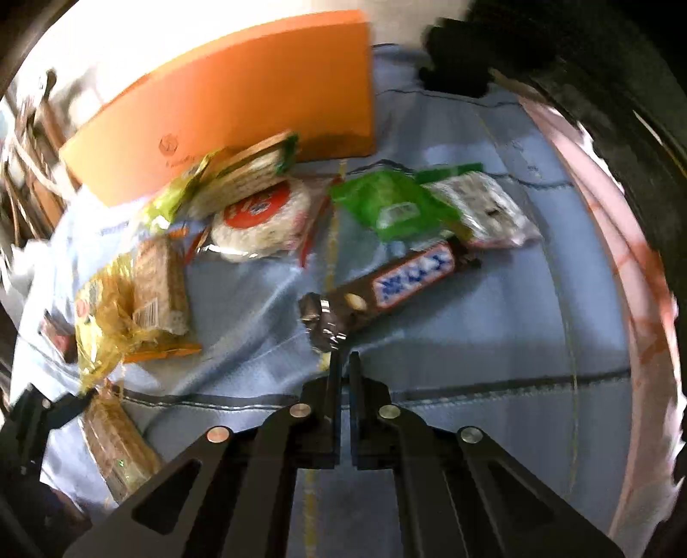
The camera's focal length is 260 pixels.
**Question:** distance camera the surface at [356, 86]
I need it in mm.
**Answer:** 139 millimeters

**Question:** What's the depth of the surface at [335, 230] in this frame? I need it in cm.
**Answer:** 16.7 centimeters

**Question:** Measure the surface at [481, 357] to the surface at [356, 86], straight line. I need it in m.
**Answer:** 0.188 meters

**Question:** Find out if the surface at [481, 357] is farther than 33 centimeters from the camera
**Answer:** no

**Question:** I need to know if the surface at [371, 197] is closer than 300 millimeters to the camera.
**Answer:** yes

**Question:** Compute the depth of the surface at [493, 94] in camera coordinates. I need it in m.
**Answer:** 0.261 meters

